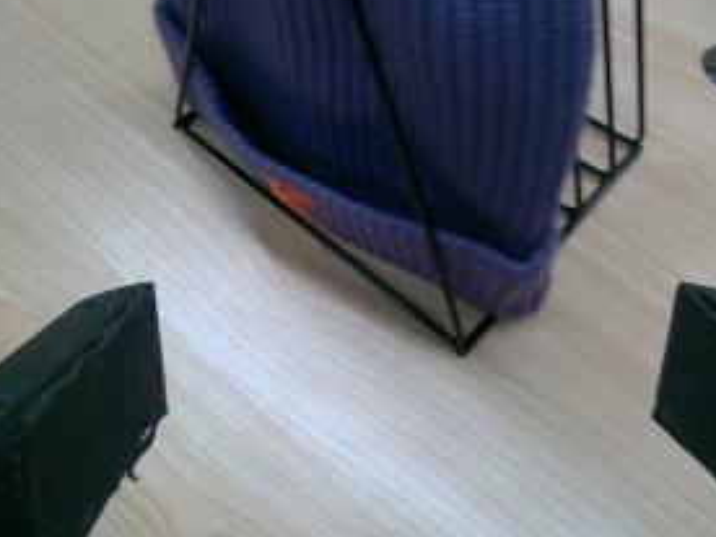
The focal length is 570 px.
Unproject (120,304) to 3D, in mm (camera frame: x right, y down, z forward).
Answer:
(-35, 5, 84)

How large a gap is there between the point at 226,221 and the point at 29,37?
0.618 ft

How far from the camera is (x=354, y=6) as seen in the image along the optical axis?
165 mm

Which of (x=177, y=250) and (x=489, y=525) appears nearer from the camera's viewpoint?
(x=489, y=525)

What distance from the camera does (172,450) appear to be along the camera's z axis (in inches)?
8.50

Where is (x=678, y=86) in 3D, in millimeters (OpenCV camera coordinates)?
(186, -105, 324)

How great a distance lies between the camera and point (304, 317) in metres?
0.245

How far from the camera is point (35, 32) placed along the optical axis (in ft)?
1.106

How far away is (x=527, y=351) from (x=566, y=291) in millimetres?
36

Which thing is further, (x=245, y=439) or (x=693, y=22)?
(x=693, y=22)

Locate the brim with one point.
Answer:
(291,198)

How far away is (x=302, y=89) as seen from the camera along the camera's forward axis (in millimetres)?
212

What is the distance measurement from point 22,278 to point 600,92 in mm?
315

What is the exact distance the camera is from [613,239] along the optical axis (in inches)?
10.56

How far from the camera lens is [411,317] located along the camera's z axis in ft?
0.807

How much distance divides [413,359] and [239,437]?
7.6 centimetres

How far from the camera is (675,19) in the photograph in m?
0.356

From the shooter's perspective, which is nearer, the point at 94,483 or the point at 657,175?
the point at 94,483
